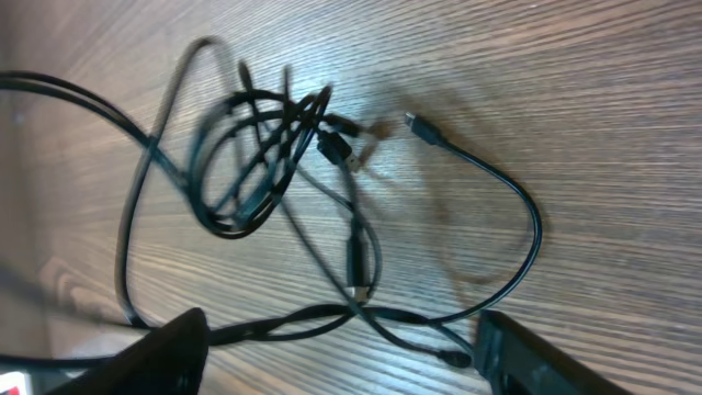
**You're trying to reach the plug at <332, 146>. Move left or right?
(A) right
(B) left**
(B)

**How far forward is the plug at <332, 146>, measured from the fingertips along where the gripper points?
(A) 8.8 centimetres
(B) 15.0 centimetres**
(B)

